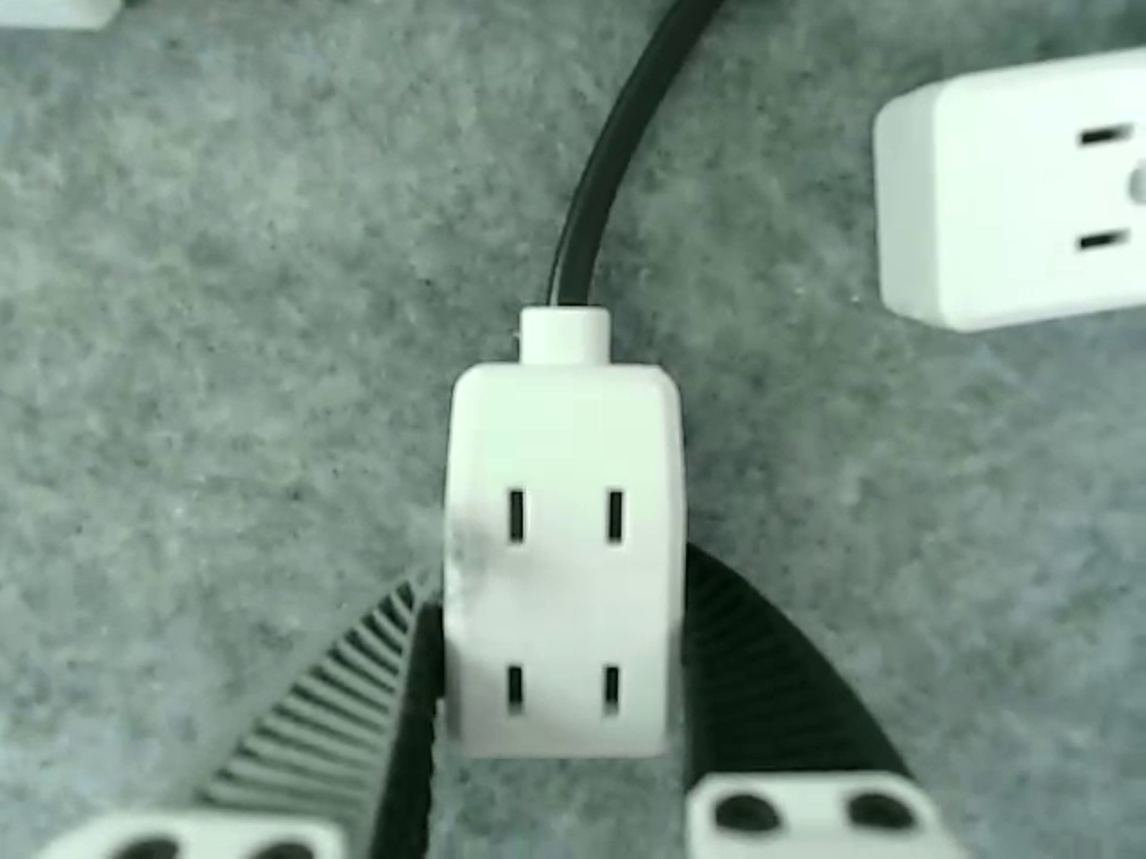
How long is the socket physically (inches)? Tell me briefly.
2.1 in.
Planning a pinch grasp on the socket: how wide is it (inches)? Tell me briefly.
1.1 in wide.
